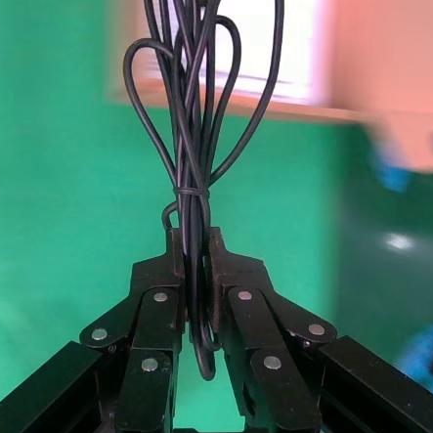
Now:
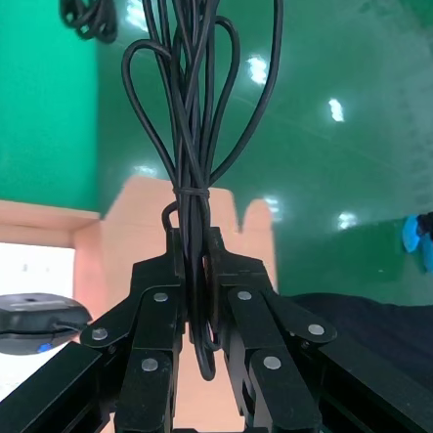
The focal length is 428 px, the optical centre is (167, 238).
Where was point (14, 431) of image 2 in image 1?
on the gripper
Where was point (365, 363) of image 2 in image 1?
on the gripper
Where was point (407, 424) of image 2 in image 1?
on the gripper
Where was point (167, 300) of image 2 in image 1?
on the gripper
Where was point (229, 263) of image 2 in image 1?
on the gripper
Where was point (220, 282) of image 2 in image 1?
on the gripper
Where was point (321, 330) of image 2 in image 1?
on the gripper
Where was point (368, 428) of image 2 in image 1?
on the gripper
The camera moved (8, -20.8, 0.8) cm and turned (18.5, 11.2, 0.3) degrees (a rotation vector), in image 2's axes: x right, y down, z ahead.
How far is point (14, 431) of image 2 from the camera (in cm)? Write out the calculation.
Same point in image 1: it moves with the camera, so can't triangulate
Depth by eye ≈ 7.5 cm
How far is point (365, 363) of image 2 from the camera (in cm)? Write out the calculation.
Same point in image 1: it moves with the camera, so can't triangulate
Depth by eye ≈ 9.0 cm
